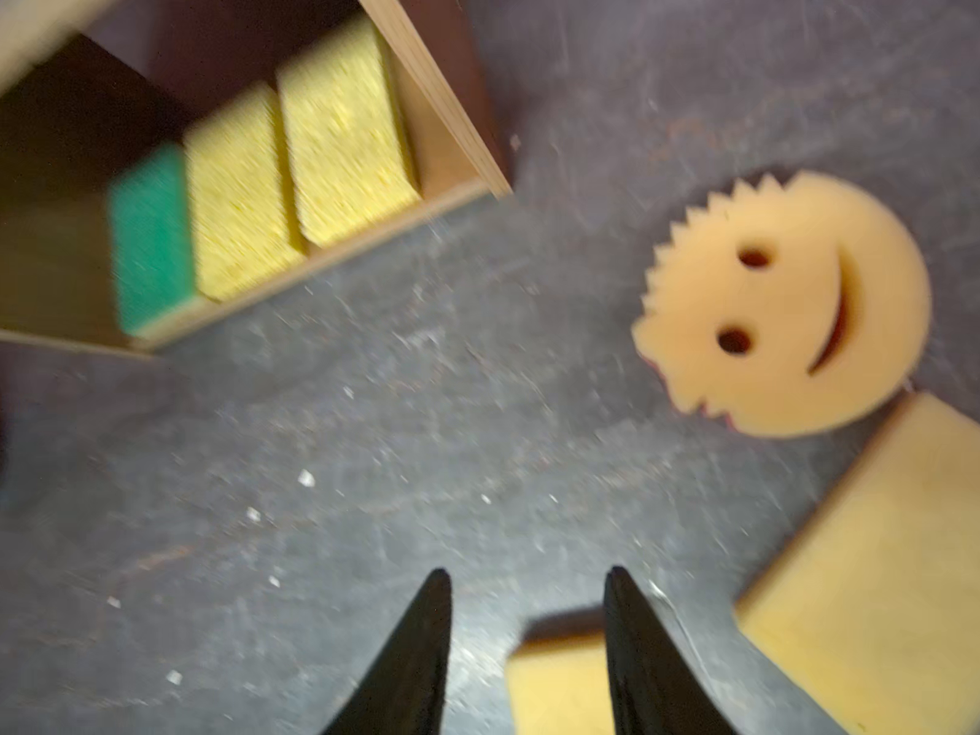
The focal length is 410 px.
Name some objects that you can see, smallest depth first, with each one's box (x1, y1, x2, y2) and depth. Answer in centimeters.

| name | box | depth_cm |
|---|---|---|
| yellow smiley face sponge | [632, 171, 930, 437] | 16.0 |
| yellow rectangular sponge | [279, 15, 420, 246] | 24.8 |
| yellow rectangular sponge | [184, 84, 306, 301] | 26.9 |
| green sponge | [108, 144, 195, 334] | 28.6 |

